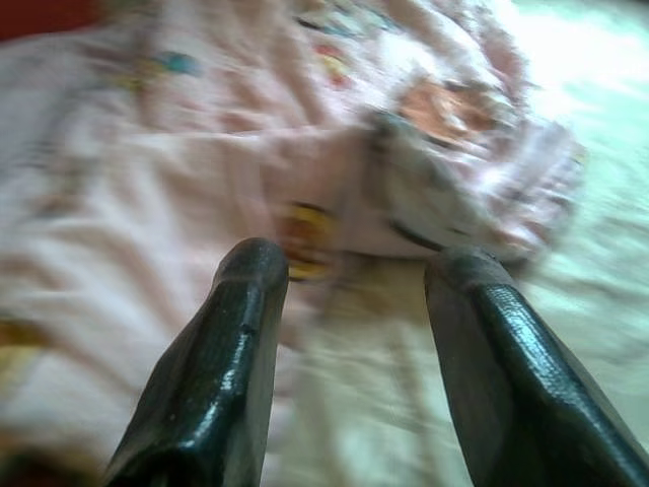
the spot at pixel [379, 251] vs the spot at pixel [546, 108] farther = The spot at pixel [546, 108]
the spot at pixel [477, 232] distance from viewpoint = 369 mm
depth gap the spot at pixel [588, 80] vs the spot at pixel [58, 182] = 334 mm
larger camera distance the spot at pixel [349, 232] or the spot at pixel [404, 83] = The spot at pixel [404, 83]
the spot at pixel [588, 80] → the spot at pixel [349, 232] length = 650 mm
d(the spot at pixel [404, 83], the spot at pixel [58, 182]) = 469 mm
